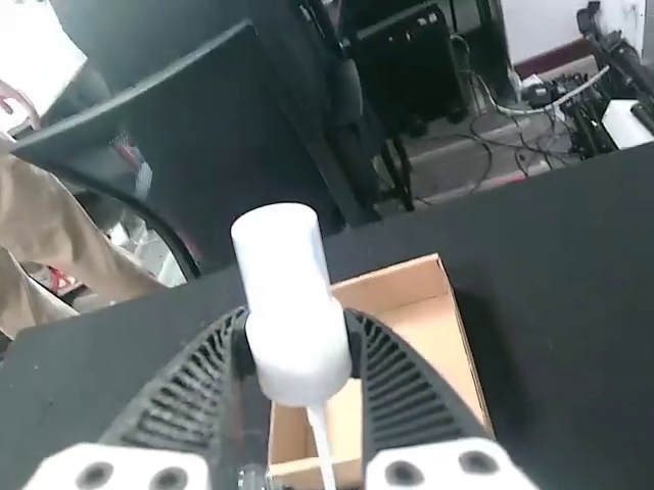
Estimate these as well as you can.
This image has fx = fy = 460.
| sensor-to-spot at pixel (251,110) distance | 66.7 cm |
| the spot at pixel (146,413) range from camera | 9.0 cm |
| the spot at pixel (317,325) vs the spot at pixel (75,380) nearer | the spot at pixel (317,325) |
